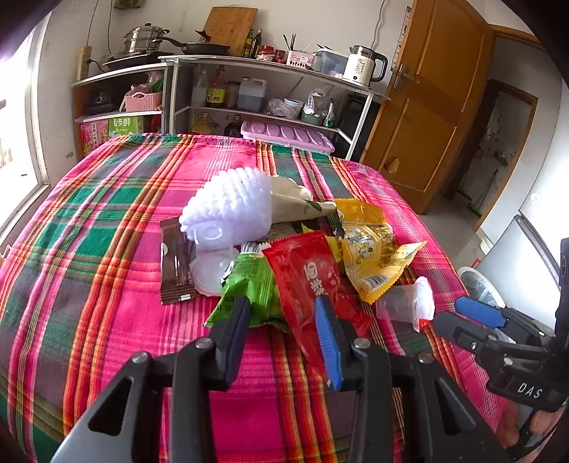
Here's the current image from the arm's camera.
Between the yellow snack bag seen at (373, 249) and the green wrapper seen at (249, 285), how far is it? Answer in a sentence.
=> The green wrapper seen at (249, 285) and the yellow snack bag seen at (373, 249) are 13.0 cm apart.
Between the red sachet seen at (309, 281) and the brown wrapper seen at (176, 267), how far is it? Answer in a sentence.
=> The brown wrapper seen at (176, 267) and the red sachet seen at (309, 281) are 9.6 cm apart.
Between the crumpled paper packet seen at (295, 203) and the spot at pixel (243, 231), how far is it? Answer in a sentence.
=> The spot at pixel (243, 231) and the crumpled paper packet seen at (295, 203) are 6.7 cm apart.
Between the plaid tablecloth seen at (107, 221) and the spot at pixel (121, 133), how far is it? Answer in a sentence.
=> The spot at pixel (121, 133) and the plaid tablecloth seen at (107, 221) are 124.4 cm apart.
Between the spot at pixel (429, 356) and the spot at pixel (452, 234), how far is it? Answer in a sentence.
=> The spot at pixel (452, 234) and the spot at pixel (429, 356) are 214.1 cm apart.
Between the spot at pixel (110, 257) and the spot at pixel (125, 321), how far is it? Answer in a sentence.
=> The spot at pixel (125, 321) and the spot at pixel (110, 257) are 6.4 cm apart.
